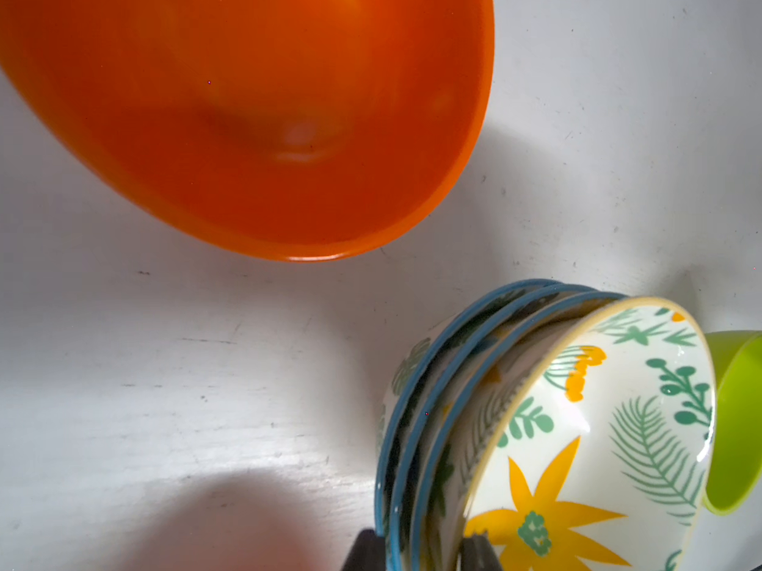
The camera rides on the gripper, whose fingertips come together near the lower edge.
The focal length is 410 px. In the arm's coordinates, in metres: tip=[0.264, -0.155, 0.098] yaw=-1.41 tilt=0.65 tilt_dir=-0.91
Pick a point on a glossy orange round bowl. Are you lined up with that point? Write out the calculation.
Glossy orange round bowl: at (268, 95)
Going straight down, the gripper lands at: (425, 548)
Gap right in the picture ≈ -0.011 m
Gap up in the picture ≈ 0.109 m
Picture right, in the arm's axes = (cos(yaw), sin(yaw)) = (cos(-1.41), sin(-1.41)) = (0.160, -0.987)
Picture up, in the arm's axes = (-sin(yaw), cos(yaw)) = (0.987, 0.160)
Move = gap right · picture right + gap up · picture up = -0.011 · (0.160, -0.987) + 0.109 · (0.987, 0.160) = (0.106, 0.028) m
Goal = tip + move = (0.264, -0.155) + (0.106, 0.028) = (0.370, -0.127) m
Distance to move = √(0.106² + 0.028²) = 0.110 m
Lined up (within 0.02 m)? 0.110 ≥ 0.02, so no
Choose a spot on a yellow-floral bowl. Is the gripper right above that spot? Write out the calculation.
Yellow-floral bowl: at (586, 495)
Going straight down, the gripper lands at: (425, 548)
Gap right in the picture ≈ 0.095 m
Gap up in the picture ≈ -0.033 m (measured in the arm's xy plane; from this camera angle, the point appears above the landing spot)
Picture right, in the arm's axes = (cos(yaw), sin(yaw)) = (cos(-1.41), sin(-1.41)) = (0.160, -0.987)
Picture up, in the arm's axes = (-sin(yaw), cos(yaw)) = (0.987, 0.160)
Move = gap right · picture right + gap up · picture up = 0.095 · (0.160, -0.987) + (-0.033) · (0.987, 0.160) = (-0.017, -0.099) m
Goal = tip + move = (0.264, -0.155) + (-0.017, -0.099) = (0.247, -0.254) m
Distance to move = √((-0.017)² + (-0.099)²) = 0.100 m
Lined up (within 0.02 m)? 0.100 ≥ 0.02, so no
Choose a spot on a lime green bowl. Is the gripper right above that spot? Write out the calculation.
Lime green bowl: at (745, 456)
Going straight down, the gripper lands at: (425, 548)
Gap right in the picture ≈ 0.287 m
Gap up in the picture ≈ -0.075 m (measured in the arm's xy plane; from this camera angle, the point appears above the landing spot)
Picture right, in the arm's axes = (cos(yaw), sin(yaw)) = (cos(-1.41), sin(-1.41)) = (0.160, -0.987)
Picture up, in the arm's axes = (-sin(yaw), cos(yaw)) = (0.987, 0.160)
Move = gap right · picture right + gap up · picture up = 0.287 · (0.160, -0.987) + (-0.075) · (0.987, 0.160) = (-0.028, -0.295) m
Goal = tip + move = (0.264, -0.155) + (-0.028, -0.295) = (0.236, -0.450) m
Distance to move = √((-0.028)² + (-0.295)²) = 0.296 m
Lined up (within 0.02 m)? 0.296 ≥ 0.02, so no
